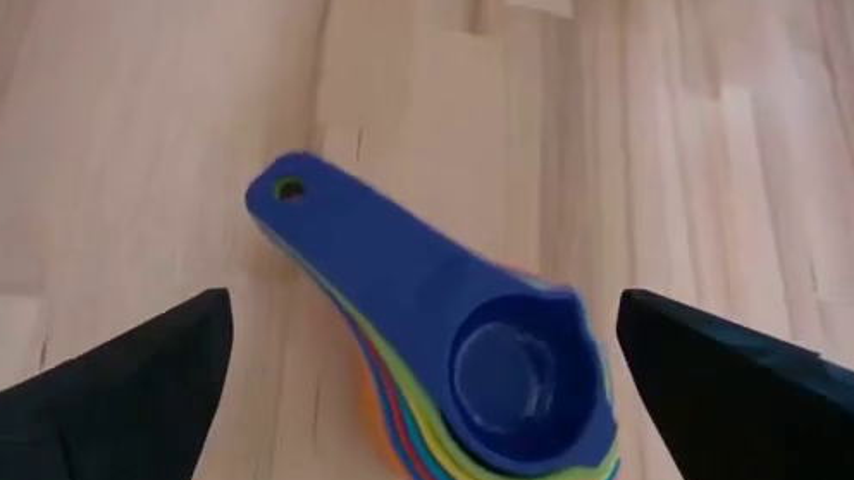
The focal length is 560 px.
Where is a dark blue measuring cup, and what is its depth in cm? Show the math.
Position in the image: (486, 332)
Endpoints: (335, 167), (602, 462)
Size in pixels = √((602 − 335)² + (462 − 167)²) = 398 px
True size ≈ 12.1 cm
Distance from the camera = focal length × true size / size in pixels = 560 × 12.1 / 398 = 17.0 cm
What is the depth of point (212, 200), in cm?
22.9
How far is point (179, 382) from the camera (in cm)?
8.3
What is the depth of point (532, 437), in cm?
16.9
